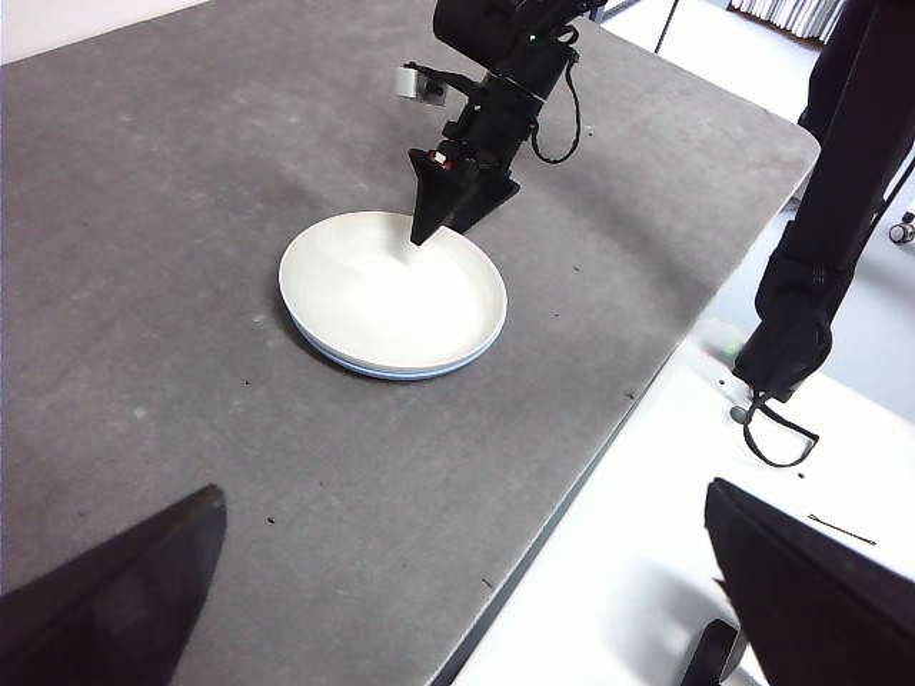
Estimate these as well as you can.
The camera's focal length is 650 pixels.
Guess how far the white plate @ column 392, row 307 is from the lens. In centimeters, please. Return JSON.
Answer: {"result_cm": 59.2}
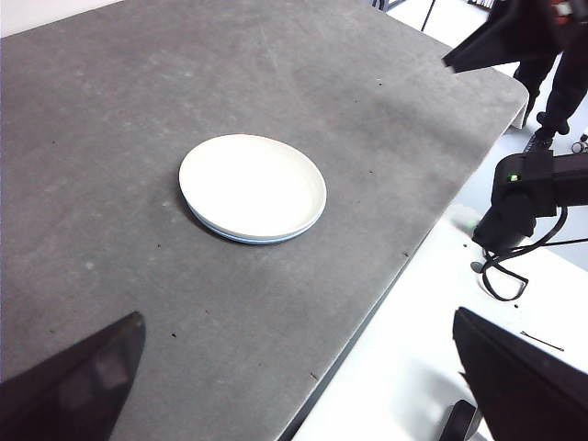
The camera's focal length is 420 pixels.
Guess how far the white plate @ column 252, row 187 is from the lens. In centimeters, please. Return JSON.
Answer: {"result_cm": 60.1}
